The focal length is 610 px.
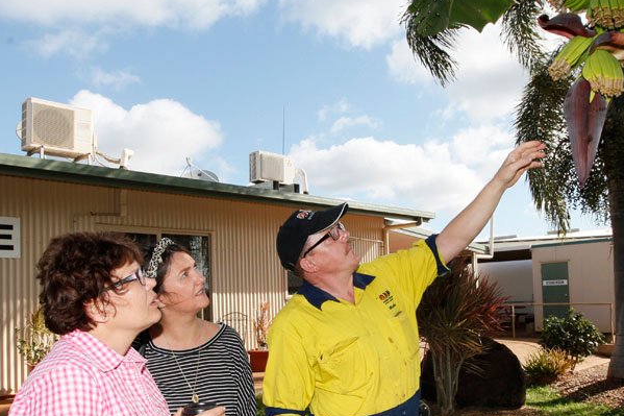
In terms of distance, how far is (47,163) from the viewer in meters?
9.79

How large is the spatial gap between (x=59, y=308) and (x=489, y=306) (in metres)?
7.28

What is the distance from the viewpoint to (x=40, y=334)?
10240mm

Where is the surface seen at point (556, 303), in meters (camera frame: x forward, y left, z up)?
(22.46, -9.38, -3.69)

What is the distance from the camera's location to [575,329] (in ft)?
37.4

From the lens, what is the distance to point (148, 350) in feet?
8.81

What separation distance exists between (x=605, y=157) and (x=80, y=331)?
1011cm

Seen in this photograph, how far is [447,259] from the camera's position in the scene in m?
2.94

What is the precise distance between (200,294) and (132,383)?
0.90m

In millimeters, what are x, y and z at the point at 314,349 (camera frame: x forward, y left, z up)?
(2481, -12, -597)

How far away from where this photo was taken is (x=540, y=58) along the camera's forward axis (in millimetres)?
12216

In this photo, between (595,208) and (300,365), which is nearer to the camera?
(300,365)

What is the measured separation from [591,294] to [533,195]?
1207 cm

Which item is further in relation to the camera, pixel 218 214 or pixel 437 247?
pixel 218 214

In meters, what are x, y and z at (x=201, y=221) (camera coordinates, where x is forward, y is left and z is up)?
(12.86, 2.28, -0.33)

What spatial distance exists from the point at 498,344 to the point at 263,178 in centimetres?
737

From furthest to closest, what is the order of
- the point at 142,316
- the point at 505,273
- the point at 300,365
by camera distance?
the point at 505,273 > the point at 300,365 > the point at 142,316

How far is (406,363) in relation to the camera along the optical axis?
257 cm

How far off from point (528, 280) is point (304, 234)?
2791cm

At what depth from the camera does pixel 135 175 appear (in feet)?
34.8

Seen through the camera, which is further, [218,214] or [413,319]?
[218,214]

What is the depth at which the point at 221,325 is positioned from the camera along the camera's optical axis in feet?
9.75

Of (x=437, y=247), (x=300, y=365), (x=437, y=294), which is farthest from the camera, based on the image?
(x=437, y=294)
